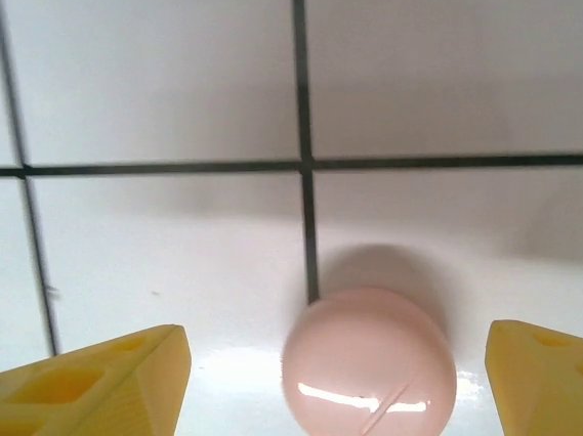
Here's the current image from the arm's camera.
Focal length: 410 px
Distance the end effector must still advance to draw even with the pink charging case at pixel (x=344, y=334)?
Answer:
1.5 centimeters.
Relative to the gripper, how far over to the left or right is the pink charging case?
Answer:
Right: 0.3 centimeters.
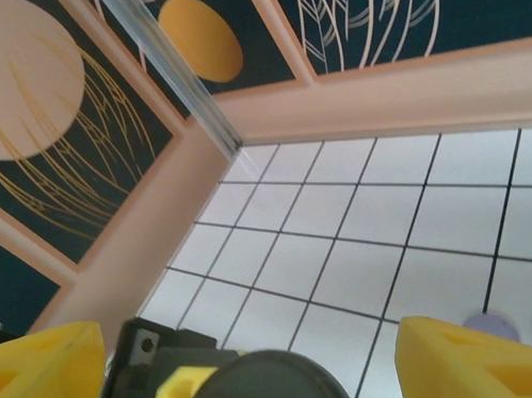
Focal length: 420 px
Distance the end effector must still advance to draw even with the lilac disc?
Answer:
23.2 centimeters.
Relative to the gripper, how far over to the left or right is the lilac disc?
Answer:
Right: 23.9 centimeters.
